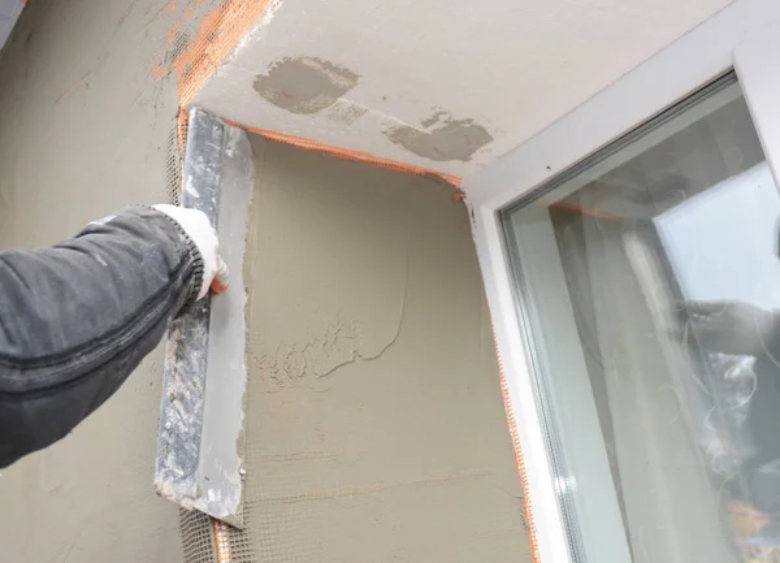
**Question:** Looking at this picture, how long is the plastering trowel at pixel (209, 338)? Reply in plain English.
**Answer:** Maybe 427 mm.

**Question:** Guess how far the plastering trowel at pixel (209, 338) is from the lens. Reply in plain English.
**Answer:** Its depth is about 1057 mm.

